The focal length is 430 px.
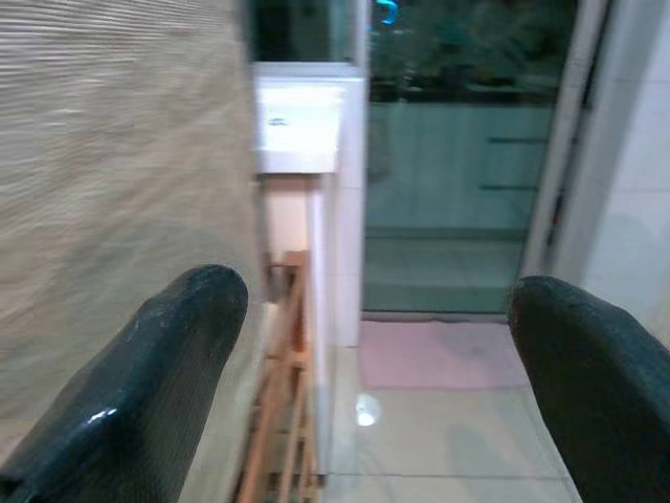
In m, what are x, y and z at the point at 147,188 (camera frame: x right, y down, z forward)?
(-0.084, -0.032, 0.190)

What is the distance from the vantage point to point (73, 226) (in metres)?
0.143

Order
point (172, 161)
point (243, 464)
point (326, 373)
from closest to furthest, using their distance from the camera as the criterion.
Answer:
point (172, 161), point (243, 464), point (326, 373)

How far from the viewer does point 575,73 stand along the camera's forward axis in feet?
3.601

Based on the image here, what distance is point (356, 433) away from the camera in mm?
1066

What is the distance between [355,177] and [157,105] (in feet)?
3.031

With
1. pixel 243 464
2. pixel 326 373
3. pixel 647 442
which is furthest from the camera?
pixel 326 373

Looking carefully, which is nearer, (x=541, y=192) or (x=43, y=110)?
(x=43, y=110)

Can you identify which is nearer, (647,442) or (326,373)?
(647,442)

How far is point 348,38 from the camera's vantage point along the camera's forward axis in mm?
1000

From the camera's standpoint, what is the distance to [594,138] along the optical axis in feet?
3.728

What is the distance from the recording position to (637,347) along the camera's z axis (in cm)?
6.7

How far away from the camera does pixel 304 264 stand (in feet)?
2.089

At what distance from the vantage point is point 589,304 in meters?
0.078

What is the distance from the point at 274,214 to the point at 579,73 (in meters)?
0.967

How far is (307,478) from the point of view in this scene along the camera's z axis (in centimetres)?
85.1

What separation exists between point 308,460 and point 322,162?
592 millimetres

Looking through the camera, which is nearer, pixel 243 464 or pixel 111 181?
pixel 111 181

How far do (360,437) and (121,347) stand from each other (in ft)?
3.553

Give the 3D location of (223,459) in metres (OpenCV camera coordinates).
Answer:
(-0.072, 0.131, 0.277)

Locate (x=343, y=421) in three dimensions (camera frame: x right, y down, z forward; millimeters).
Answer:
(26, 421, 1094)

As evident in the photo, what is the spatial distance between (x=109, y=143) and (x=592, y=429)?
175 mm

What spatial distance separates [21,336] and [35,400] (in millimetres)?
21
